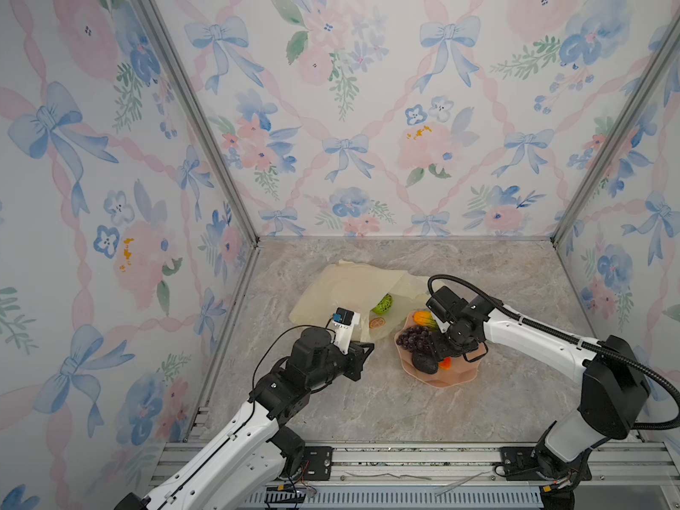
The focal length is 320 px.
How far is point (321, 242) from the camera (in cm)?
123.6
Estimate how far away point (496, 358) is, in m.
0.940
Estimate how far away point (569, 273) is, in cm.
120.6
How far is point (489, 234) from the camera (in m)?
1.288
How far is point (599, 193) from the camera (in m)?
1.057
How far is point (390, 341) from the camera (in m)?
0.957
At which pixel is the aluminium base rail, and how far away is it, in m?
(477, 475), 0.744 m
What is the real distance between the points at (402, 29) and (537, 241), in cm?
87.3
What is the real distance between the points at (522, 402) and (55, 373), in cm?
98.2
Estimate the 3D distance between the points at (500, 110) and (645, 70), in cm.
36.2
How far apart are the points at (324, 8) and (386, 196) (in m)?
0.551
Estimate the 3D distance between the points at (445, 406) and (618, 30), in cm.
103.2
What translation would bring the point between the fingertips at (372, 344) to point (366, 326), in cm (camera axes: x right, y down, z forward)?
-1.6, -4.4, 0.6
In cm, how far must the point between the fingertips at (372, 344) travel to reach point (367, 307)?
9.4
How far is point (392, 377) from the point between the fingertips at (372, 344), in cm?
18.8
